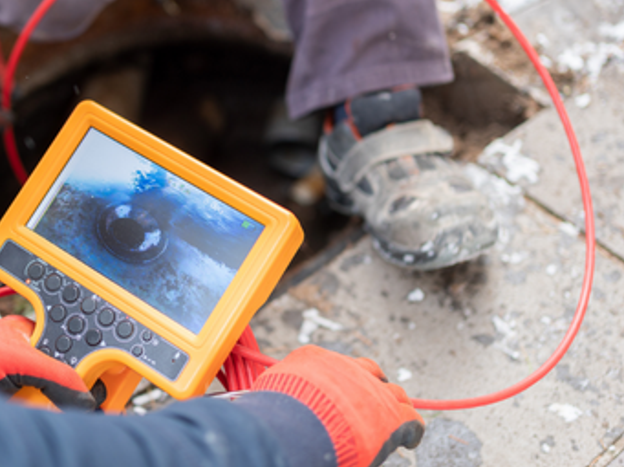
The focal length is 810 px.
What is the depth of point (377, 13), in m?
0.86
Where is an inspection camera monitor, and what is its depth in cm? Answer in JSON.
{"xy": [138, 259], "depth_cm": 69.4}
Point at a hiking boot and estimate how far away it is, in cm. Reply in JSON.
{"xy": [403, 182], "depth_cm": 84.0}
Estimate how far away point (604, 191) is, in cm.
88.5
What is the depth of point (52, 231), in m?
0.71
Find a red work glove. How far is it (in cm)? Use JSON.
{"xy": [348, 405], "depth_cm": 60.3}
